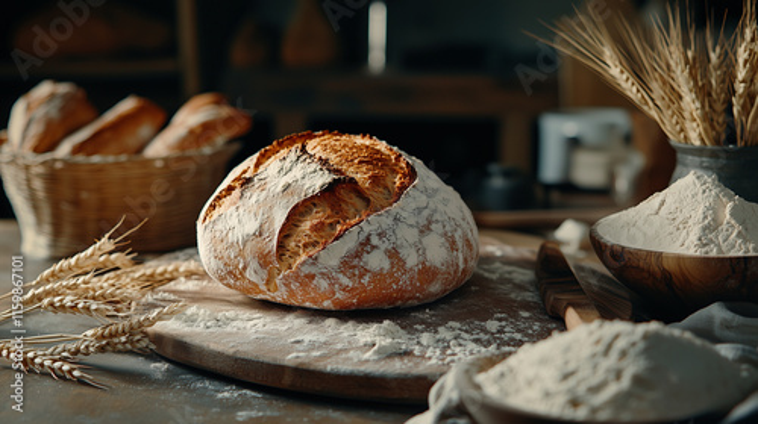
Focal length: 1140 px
Q: Distance of the wooden cutting board seen at (360, 335) from the lens?
A: approximately 90.2 cm
